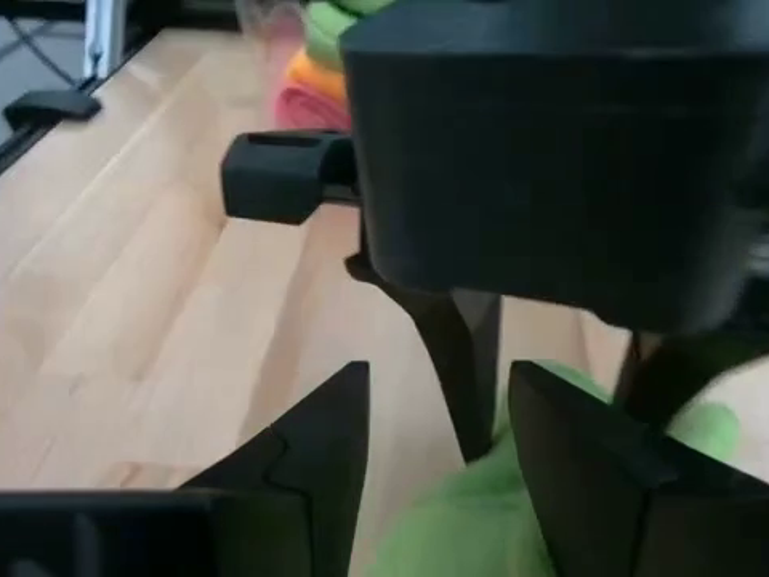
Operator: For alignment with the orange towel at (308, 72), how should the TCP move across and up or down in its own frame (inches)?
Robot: left 2in, up 3in
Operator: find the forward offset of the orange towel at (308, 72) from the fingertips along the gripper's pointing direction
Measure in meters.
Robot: 0.20m
